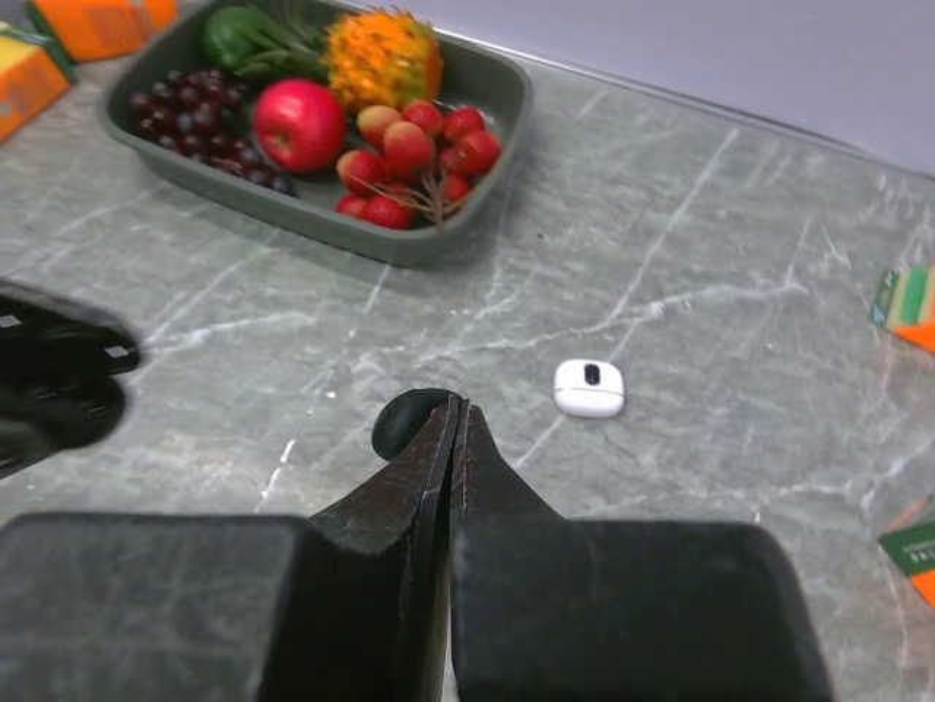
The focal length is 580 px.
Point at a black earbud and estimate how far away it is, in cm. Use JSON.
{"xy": [406, 413], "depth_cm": 14.7}
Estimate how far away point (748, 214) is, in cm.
56.8
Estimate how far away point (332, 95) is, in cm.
51.5
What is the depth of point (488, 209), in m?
0.544
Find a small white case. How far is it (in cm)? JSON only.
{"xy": [589, 394], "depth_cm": 43.3}
